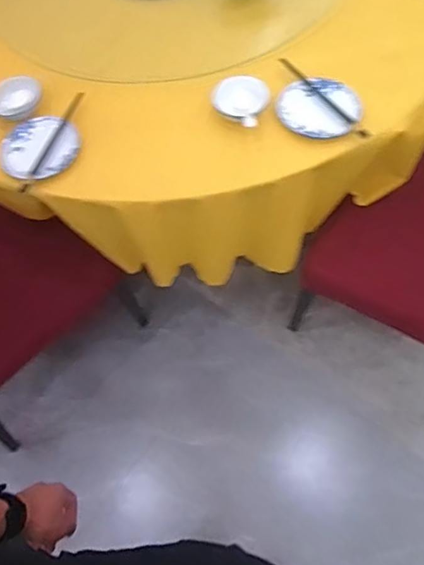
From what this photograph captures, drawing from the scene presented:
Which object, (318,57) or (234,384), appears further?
(234,384)

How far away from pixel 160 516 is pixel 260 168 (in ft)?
3.246

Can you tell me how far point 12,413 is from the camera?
58.18 inches

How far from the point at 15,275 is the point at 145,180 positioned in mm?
462

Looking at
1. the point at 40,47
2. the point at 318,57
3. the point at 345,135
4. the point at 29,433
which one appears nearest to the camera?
the point at 345,135

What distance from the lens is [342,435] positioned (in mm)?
1514

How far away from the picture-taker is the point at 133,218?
3.340ft

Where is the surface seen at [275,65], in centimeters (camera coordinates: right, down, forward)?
(14.1, -48.0, 105.3)

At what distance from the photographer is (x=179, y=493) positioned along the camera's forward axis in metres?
1.485

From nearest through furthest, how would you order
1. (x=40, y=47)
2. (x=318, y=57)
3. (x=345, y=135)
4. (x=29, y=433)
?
(x=345, y=135)
(x=318, y=57)
(x=40, y=47)
(x=29, y=433)

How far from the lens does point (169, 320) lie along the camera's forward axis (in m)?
1.571

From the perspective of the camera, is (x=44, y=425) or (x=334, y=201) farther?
(x=44, y=425)

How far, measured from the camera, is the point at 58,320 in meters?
1.249

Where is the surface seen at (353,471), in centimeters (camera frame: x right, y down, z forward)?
(37.5, 49.3, 148.3)

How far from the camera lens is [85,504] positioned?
56.23 inches

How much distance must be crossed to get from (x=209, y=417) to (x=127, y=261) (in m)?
0.604

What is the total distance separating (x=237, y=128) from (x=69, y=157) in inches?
13.67

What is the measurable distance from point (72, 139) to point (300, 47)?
53.2 cm

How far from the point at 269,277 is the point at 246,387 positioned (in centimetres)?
33.2

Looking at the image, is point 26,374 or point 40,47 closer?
point 40,47

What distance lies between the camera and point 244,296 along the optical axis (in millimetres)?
1577

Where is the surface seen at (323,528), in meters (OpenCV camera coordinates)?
(0.282, 0.620, 1.449)

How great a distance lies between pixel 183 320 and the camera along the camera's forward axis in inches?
61.69
